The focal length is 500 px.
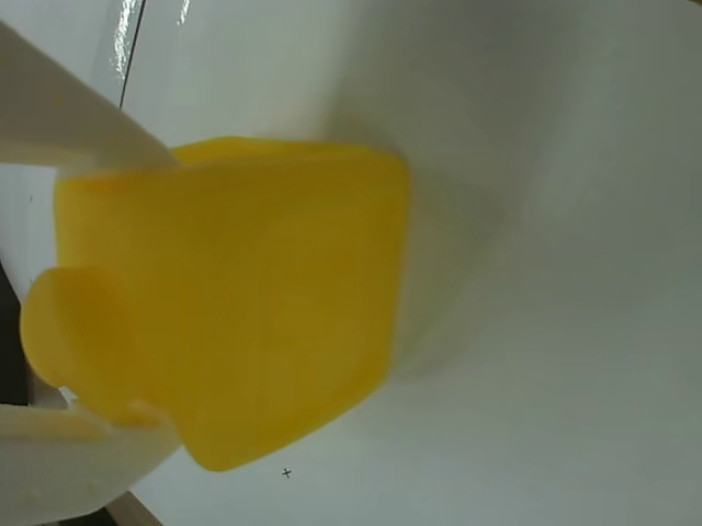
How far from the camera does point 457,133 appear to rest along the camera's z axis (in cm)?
14.2

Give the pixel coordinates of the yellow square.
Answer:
(237, 307)

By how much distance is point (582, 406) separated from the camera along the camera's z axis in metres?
0.13

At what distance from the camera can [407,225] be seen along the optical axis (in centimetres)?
15.8
